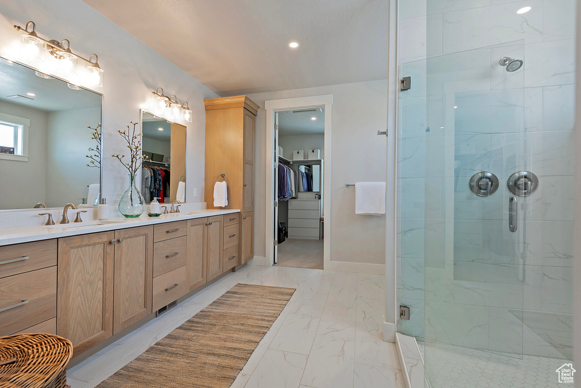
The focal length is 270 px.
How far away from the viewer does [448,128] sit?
100 centimetres

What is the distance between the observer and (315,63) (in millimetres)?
3064

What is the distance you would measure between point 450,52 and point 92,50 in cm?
248

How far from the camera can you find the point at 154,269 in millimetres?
2057

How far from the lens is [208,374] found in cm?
149

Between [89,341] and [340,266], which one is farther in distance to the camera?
[340,266]

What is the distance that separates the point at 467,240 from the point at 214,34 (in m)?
2.60

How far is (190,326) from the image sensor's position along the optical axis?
2.04 m

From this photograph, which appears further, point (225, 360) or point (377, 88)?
point (377, 88)

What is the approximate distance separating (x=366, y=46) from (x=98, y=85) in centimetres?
240

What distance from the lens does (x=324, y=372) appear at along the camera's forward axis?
1.51 metres

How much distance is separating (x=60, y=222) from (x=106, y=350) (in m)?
0.91

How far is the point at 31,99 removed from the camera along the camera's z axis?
5.72 ft

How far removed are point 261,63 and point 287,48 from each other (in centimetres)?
42

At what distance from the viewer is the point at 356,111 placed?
141 inches

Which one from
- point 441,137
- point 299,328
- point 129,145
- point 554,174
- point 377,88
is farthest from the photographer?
point 377,88

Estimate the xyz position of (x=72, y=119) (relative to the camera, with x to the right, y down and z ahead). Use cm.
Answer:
(-158, -54, 196)

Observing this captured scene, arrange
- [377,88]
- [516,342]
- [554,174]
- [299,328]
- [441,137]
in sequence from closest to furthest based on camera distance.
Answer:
1. [554,174]
2. [516,342]
3. [441,137]
4. [299,328]
5. [377,88]

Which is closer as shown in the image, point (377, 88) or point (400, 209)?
point (400, 209)

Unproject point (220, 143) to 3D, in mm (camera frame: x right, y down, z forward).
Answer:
(-922, -670, 3596)

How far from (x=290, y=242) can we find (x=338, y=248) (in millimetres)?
2259

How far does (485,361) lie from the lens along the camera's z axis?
713 millimetres

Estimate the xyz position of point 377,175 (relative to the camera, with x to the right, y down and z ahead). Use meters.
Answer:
(1.12, -0.24, 3.49)
